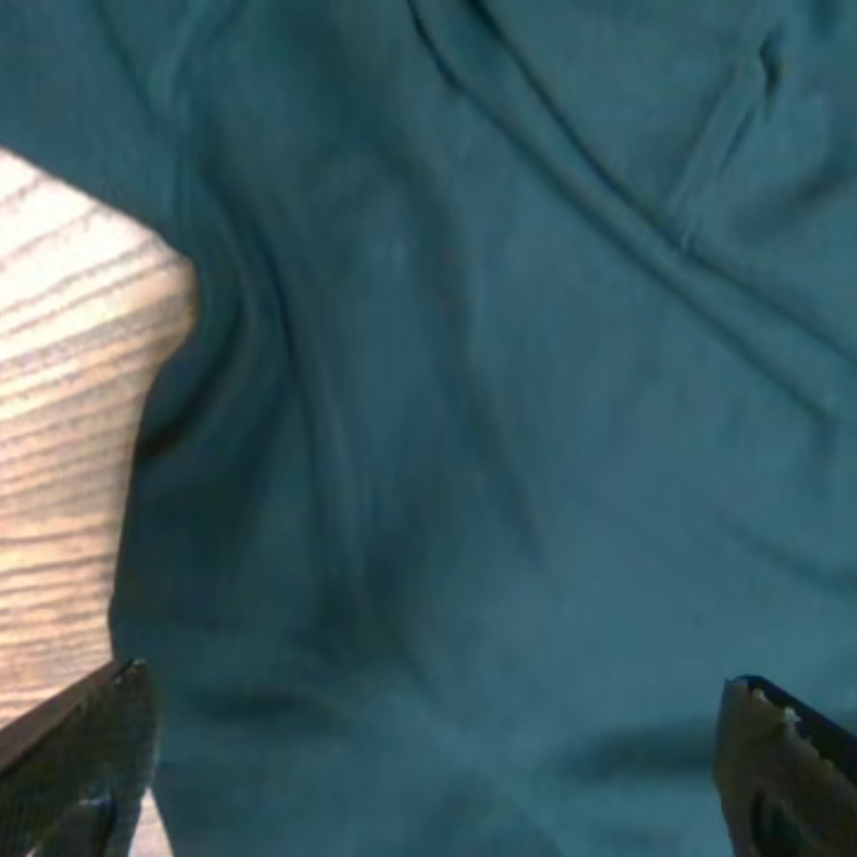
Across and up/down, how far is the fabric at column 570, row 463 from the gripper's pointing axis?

Right: 4.1 cm, down: 4.5 cm.

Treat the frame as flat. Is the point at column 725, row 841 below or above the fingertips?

Below.

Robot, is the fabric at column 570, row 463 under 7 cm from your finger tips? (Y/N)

N.

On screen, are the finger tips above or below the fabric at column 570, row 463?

Below.

